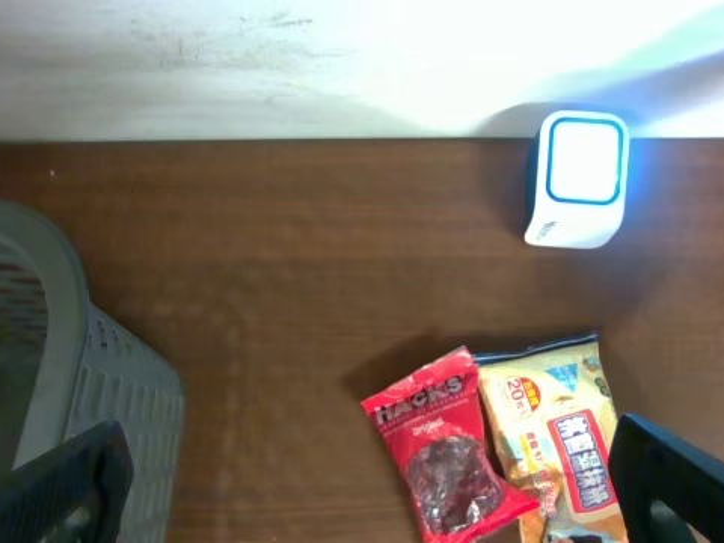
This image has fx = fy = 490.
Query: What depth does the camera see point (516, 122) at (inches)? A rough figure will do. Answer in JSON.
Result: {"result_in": 22}
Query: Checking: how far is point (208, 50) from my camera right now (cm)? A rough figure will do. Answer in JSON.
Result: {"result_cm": 47}
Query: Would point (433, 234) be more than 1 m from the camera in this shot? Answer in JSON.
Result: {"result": false}
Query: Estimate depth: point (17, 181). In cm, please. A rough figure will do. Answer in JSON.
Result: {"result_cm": 59}
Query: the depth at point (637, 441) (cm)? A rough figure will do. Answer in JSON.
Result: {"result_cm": 9}
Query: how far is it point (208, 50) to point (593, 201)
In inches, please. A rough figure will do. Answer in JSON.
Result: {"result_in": 16}
